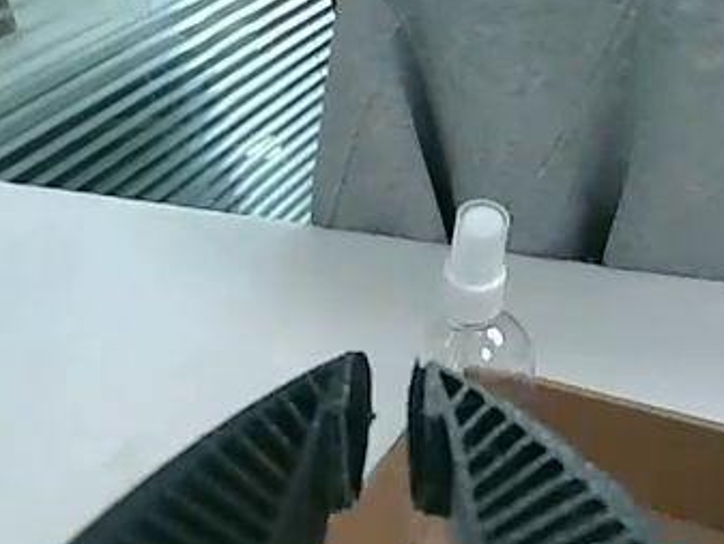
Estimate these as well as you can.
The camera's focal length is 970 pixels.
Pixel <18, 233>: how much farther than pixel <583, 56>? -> Pixel <18, 233> is more remote from the camera than pixel <583, 56> by 201 mm.
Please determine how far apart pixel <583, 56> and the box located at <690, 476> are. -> From pixel <583, 56> to the box located at <690, 476> it is 201 mm.
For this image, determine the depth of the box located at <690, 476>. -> Along the camera's viewing axis, the box located at <690, 476> is 367 mm out.
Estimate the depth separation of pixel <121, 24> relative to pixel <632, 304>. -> The distance from the camera to pixel <121, 24> exceeds that to pixel <632, 304> by 516 mm.
